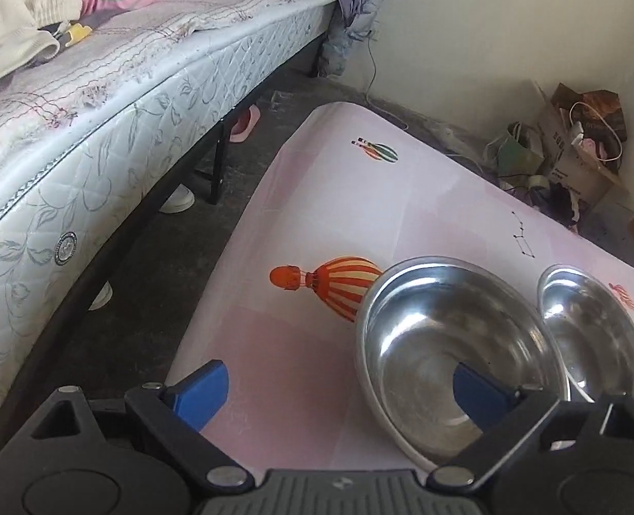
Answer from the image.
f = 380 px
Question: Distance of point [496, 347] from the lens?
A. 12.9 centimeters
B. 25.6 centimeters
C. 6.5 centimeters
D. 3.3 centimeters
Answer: B

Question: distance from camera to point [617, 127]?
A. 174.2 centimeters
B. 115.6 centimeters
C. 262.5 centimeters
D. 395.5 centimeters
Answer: B

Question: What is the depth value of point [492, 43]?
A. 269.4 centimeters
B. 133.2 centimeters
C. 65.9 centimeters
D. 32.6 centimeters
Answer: B

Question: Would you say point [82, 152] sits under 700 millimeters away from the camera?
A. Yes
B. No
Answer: A

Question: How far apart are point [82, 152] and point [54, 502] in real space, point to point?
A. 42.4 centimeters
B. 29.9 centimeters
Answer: A

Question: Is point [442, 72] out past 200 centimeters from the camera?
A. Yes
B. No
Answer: B

